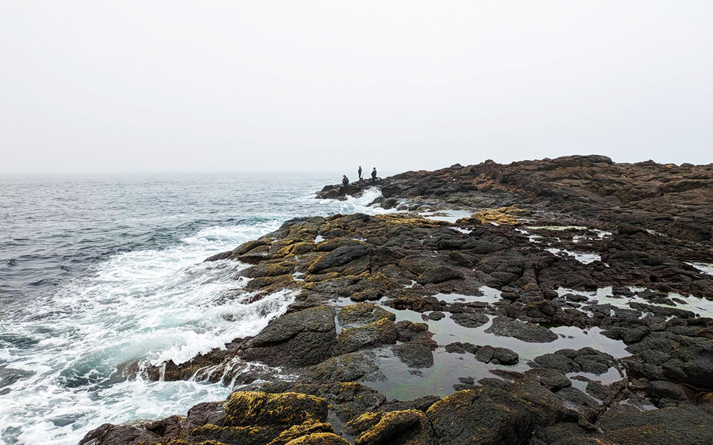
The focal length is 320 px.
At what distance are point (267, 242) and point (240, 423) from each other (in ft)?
58.6

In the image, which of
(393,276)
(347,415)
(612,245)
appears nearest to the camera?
(347,415)

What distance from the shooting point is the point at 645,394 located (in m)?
7.67

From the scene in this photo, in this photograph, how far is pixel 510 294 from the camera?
13891 mm

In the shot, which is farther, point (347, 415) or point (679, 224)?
point (679, 224)

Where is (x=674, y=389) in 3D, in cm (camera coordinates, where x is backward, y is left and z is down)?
(-760, -754, 396)

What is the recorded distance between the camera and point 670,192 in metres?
32.3

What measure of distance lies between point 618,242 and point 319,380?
2051cm

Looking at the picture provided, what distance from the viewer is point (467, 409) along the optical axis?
20.6 ft

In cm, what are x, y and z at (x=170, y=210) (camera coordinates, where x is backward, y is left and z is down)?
(-5147, 2983, -191)

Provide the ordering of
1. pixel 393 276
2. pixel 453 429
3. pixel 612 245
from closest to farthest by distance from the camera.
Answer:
pixel 453 429
pixel 393 276
pixel 612 245

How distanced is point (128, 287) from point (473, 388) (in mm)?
18651

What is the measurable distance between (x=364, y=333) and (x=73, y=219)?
160ft

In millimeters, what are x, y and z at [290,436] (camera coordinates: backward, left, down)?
(-6035, 1237, 4039)

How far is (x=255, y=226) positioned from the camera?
36594 mm

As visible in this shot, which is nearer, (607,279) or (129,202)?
(607,279)

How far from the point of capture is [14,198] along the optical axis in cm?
7188

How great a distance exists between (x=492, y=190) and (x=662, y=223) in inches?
901

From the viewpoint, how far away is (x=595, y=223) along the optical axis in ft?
91.5

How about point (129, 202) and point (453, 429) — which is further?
point (129, 202)

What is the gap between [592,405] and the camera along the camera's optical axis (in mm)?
7254

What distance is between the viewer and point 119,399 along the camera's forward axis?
8.81 metres

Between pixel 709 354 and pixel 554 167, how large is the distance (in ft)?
160
